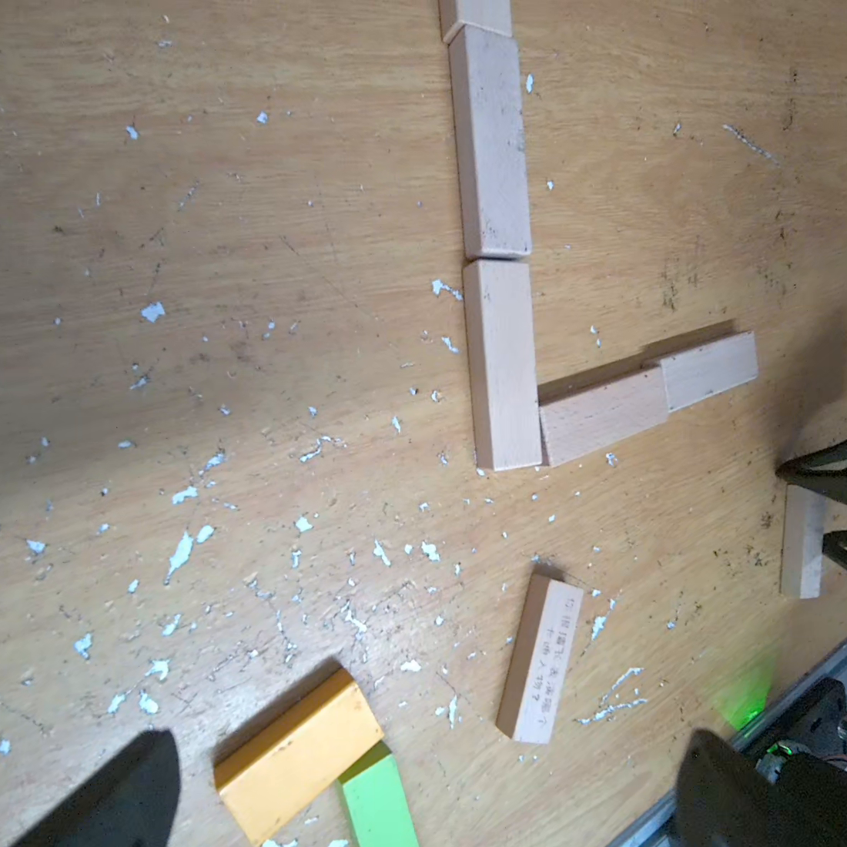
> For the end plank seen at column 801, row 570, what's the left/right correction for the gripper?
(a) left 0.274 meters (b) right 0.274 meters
b
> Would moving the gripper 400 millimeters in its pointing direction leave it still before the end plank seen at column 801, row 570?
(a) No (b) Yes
a
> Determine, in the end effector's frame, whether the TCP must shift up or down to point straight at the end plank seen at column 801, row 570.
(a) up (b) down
b
